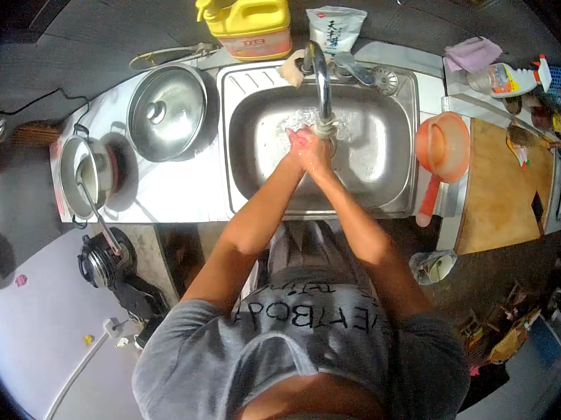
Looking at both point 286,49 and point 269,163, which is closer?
point 286,49

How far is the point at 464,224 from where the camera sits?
0.503 meters

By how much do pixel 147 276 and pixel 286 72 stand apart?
1201mm

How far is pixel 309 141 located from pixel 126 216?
0.668 m

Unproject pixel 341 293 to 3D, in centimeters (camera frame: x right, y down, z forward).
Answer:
(8.1, 11.1, 26.4)

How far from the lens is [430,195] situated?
1.361 feet

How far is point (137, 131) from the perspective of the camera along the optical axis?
476 millimetres

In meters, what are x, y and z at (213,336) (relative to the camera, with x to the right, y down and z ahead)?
(-0.071, 0.132, 0.191)

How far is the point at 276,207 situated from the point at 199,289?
0.211 m

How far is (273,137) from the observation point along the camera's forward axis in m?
0.662

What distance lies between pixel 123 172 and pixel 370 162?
2.701 feet

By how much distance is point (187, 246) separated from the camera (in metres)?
1.418

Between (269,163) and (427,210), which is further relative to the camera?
(269,163)

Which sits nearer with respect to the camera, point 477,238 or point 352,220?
point 352,220

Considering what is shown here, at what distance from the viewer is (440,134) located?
1.507 ft

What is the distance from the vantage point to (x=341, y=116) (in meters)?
0.613

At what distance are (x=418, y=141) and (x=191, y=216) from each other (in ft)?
2.160

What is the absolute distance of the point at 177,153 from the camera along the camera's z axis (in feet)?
1.547

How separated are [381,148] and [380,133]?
0.165 feet

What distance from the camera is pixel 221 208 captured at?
582 mm

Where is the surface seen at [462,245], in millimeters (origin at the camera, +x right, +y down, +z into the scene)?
(604, 118, 523)
